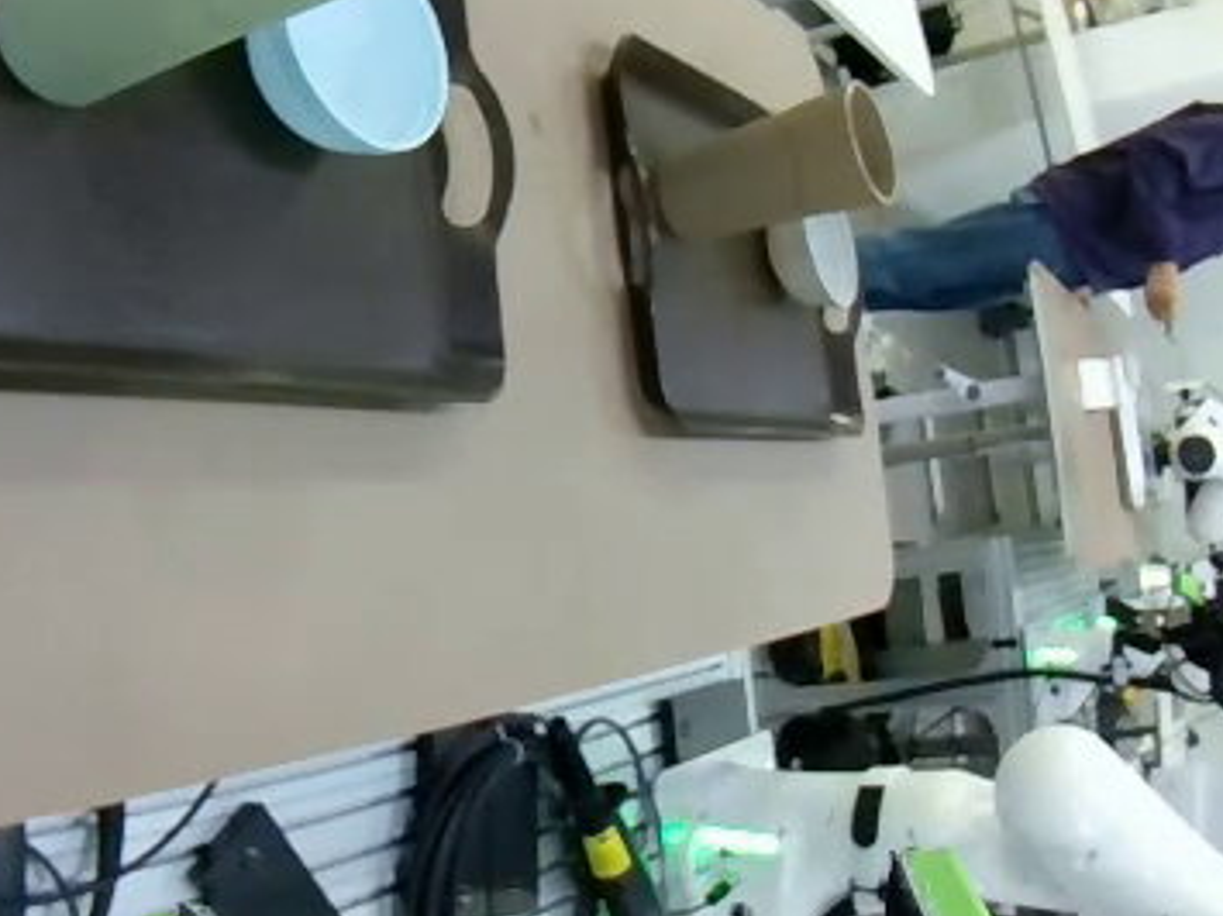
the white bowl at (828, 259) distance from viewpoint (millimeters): 1017
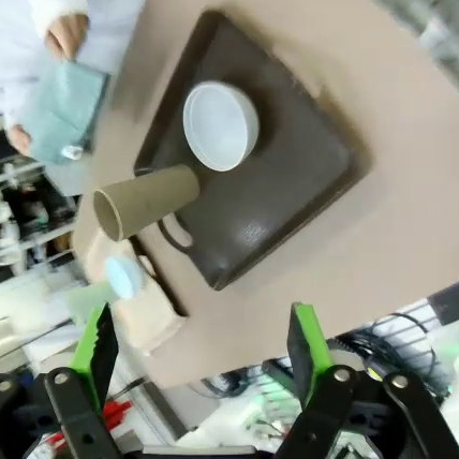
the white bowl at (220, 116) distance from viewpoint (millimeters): 521
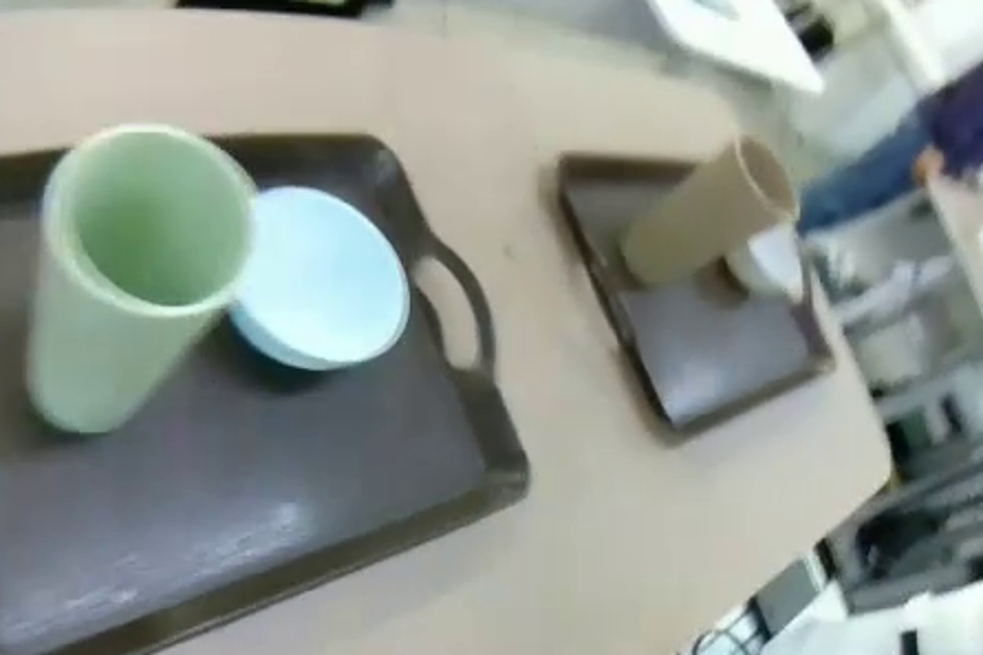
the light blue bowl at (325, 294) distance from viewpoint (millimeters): 438
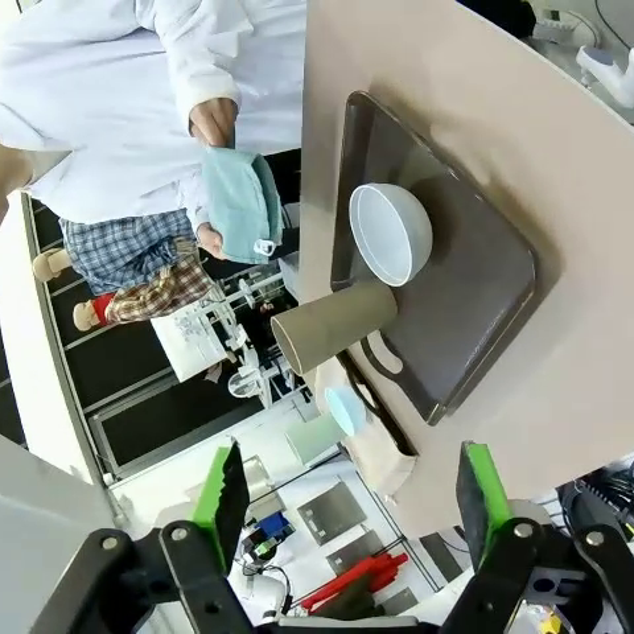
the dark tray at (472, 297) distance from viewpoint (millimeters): 496
